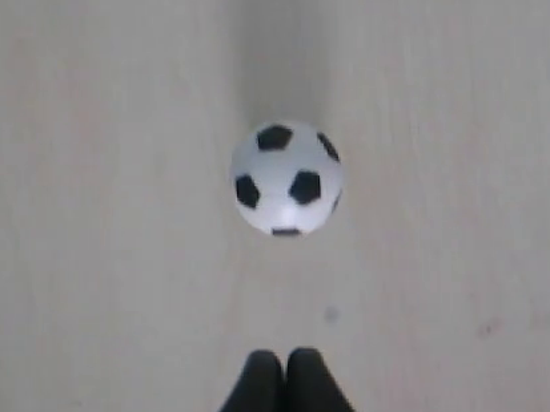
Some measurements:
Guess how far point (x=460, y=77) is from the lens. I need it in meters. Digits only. 0.216
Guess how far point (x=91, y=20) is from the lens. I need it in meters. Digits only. 0.230
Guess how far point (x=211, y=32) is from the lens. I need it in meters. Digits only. 0.226
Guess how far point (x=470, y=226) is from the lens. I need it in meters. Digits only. 0.215
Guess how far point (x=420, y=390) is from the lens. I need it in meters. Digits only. 0.215
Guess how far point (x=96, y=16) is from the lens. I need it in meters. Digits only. 0.230
